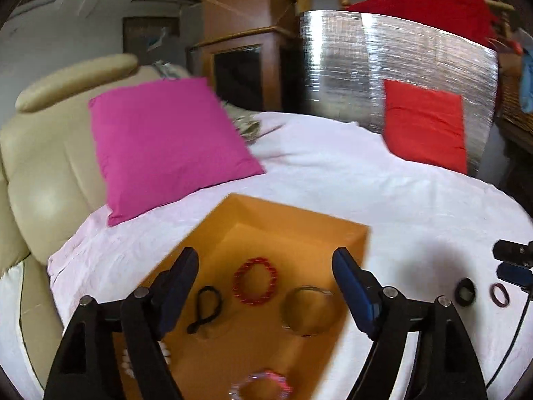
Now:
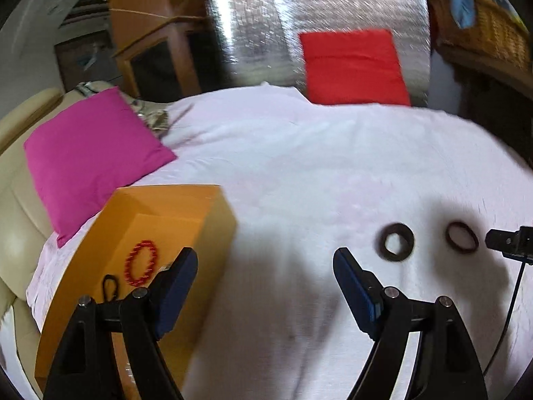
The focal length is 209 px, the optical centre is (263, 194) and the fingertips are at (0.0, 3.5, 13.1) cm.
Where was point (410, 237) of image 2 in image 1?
[473, 290]
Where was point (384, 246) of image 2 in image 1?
[458, 294]
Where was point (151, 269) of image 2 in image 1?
[272, 290]
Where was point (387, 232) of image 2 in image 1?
[460, 284]
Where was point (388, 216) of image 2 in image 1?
[461, 272]
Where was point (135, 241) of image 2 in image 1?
[241, 254]
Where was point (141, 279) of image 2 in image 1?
[260, 299]
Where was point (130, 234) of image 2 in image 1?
[231, 244]
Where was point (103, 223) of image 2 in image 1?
[207, 225]
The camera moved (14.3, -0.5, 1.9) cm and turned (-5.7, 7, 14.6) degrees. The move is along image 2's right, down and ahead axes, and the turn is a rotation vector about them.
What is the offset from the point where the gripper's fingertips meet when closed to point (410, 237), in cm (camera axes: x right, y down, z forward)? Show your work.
Same point in image 1: (473, 290)
Lens distortion: too large to triangulate
Depth by eye ≈ 18.1 cm
Right of the camera ≈ 15.8 cm
Down from the camera ≈ 4.6 cm
Offset = (right, down, depth) - fingertips = (15.8, 4.6, 18.1) - (0.0, 3.5, 13.1) = (15.8, 1.1, 5.0) cm
Would closing now pinch that exact spot? no
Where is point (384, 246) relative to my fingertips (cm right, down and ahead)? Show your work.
Same point in image 1: (458, 294)
Lens distortion: too large to triangulate
Depth by eye ≈ 18.7 cm
Right of the camera ≈ 12.6 cm
Down from the camera ≈ 5.4 cm
Offset = (right, down, depth) - fingertips = (12.6, 5.4, 18.7) - (0.0, 3.5, 13.1) = (12.6, 1.9, 5.6) cm
Would closing now pinch that exact spot? no
